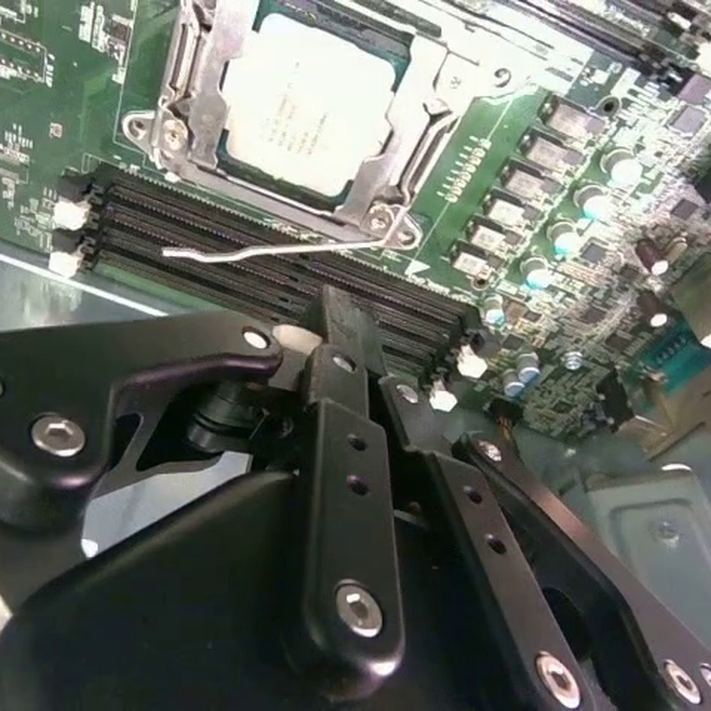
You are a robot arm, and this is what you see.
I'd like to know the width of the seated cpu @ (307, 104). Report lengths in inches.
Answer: about 1.7 in
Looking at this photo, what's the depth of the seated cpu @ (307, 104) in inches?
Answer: about 6.6 in
